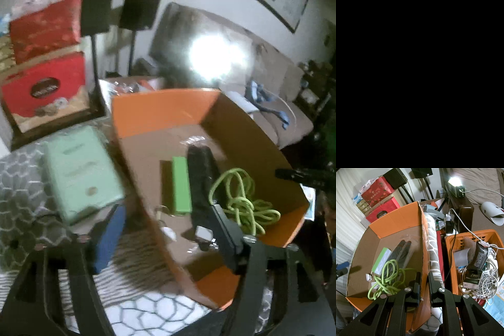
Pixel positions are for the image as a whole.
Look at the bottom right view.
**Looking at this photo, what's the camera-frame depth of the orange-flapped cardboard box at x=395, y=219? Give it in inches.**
Roughly 10.6 in.

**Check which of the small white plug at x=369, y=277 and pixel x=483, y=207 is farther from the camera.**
Pixel x=483, y=207.

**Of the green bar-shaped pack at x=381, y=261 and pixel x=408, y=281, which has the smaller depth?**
Pixel x=408, y=281.

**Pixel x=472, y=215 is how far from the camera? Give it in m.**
Roughly 0.300 m.

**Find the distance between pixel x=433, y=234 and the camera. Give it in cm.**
Roughly 26.1 cm.

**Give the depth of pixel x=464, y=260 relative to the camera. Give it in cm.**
Roughly 25.1 cm.

